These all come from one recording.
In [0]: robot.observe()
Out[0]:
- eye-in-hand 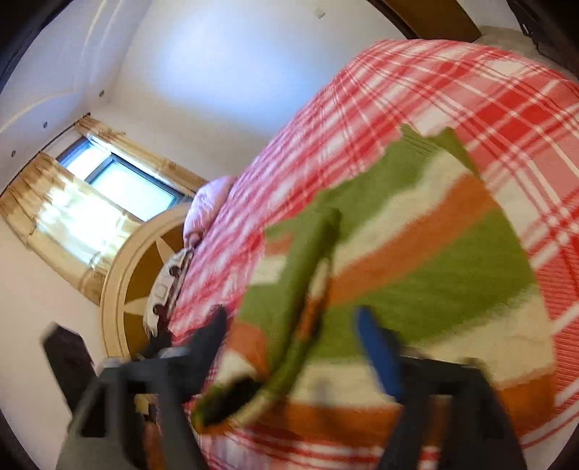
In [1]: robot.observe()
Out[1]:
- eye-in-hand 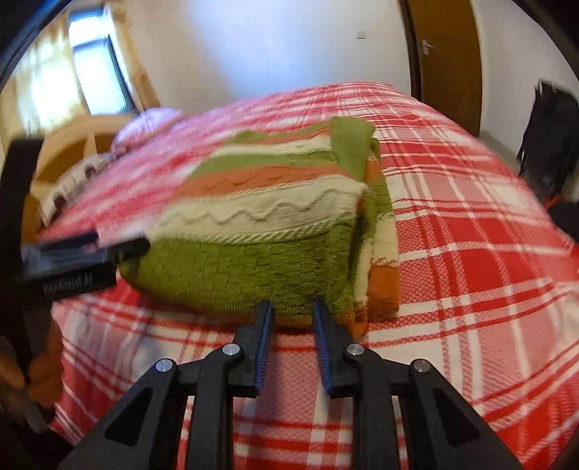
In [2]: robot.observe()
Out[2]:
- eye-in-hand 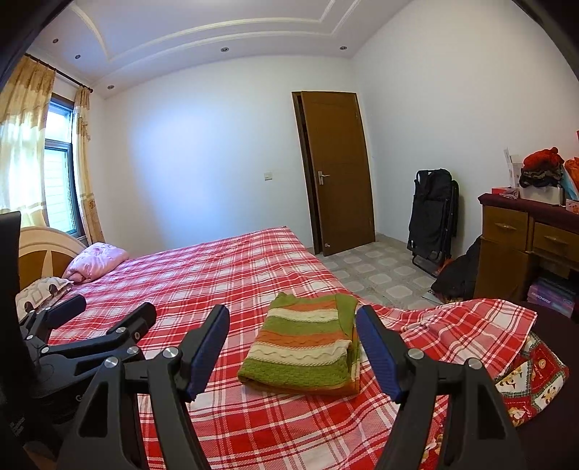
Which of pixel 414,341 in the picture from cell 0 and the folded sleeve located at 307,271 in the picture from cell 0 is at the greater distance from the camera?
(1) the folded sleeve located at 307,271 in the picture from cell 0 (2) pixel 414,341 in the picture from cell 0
1
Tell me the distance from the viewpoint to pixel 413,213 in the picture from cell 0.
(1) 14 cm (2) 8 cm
1
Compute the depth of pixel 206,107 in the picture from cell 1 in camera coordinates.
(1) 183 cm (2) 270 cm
1
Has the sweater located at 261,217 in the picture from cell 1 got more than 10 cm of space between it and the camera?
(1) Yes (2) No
1
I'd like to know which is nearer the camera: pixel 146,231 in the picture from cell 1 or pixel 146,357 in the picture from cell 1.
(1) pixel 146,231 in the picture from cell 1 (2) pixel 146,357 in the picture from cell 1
2
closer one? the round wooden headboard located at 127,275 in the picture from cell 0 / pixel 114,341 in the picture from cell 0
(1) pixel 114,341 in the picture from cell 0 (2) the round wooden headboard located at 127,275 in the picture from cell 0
1
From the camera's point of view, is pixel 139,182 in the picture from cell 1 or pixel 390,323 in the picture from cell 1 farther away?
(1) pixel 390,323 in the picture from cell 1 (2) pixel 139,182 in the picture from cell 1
2
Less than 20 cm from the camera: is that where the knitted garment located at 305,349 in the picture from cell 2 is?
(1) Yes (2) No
2
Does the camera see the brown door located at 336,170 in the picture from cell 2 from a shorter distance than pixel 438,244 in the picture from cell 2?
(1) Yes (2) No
2
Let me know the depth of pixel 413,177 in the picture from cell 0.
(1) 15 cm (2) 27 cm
1
